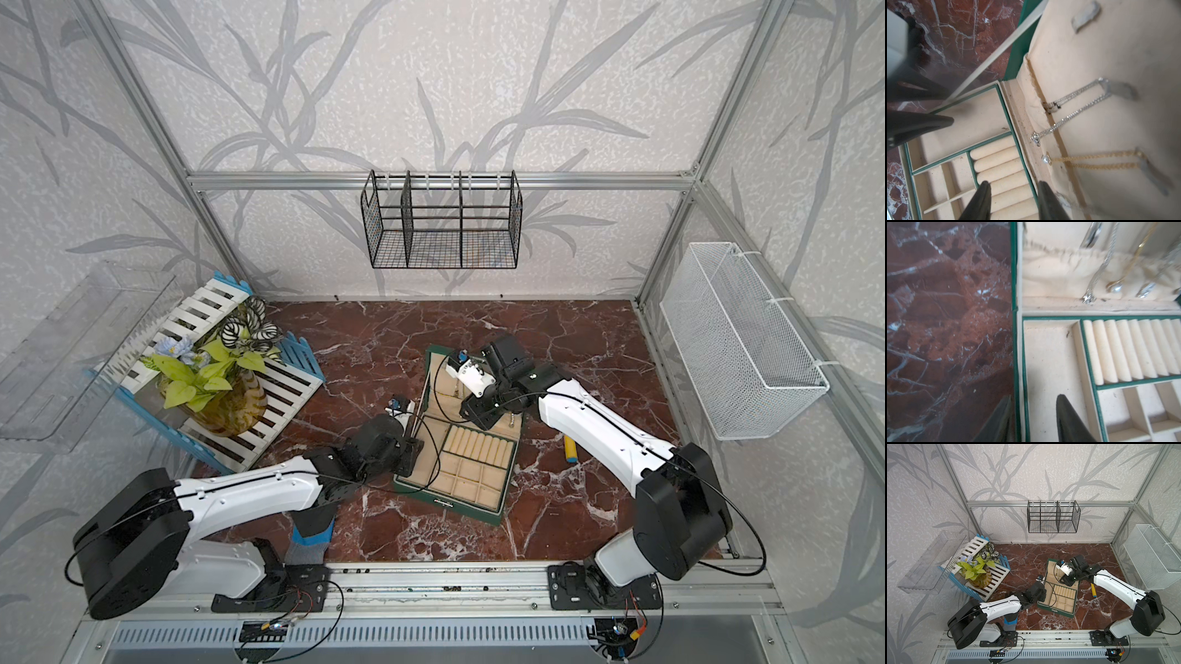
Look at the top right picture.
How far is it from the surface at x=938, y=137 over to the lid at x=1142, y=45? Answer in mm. 236mm
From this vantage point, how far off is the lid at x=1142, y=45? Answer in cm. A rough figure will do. 7cm
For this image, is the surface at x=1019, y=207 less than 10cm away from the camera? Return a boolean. false
